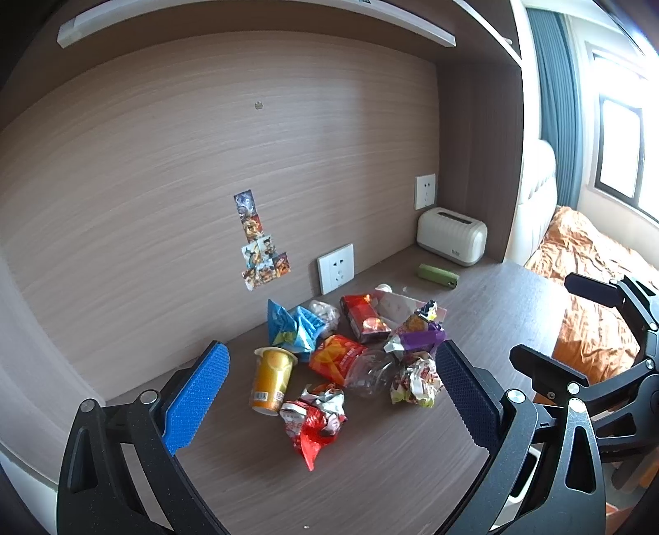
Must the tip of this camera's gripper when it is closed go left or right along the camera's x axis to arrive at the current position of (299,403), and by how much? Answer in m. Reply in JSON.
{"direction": "left", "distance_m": 0.035}

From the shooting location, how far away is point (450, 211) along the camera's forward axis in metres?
0.600

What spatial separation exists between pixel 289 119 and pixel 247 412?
43.2 centimetres

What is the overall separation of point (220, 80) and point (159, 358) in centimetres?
44.2

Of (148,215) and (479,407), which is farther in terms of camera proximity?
(148,215)

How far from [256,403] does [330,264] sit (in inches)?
11.48

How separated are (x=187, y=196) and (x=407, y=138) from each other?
0.453m

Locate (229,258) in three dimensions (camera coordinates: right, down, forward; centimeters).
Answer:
(-15.4, -2.5, 37.0)

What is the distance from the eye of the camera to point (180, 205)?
0.950 ft

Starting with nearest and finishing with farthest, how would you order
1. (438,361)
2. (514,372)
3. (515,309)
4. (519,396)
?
(519,396), (438,361), (514,372), (515,309)

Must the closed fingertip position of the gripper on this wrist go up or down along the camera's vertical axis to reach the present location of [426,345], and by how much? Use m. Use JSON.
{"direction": "down", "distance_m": 0.056}

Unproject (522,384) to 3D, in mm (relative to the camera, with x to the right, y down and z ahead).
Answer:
(297, 170, 279)

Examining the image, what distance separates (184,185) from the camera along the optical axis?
0.924 feet

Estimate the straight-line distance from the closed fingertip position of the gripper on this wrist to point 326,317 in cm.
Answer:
28.8

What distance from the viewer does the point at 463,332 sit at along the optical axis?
0.391 meters

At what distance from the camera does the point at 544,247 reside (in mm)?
1054

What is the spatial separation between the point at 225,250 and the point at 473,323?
0.438 meters

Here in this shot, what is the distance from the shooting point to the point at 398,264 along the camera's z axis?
1.915 ft

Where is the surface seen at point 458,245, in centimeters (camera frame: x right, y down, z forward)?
(29.9, -6.8, 53.4)

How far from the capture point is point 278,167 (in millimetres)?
353

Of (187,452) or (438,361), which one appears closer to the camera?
(438,361)

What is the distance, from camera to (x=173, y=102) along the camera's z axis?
0.721 ft

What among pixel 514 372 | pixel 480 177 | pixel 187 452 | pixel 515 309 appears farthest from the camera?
pixel 480 177

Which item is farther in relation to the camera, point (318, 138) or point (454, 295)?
point (454, 295)

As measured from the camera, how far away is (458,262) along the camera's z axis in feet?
1.815

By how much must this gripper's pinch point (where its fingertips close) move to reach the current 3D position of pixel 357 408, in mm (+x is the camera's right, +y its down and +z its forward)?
(37, 145, 176)

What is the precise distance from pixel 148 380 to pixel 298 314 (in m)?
0.314
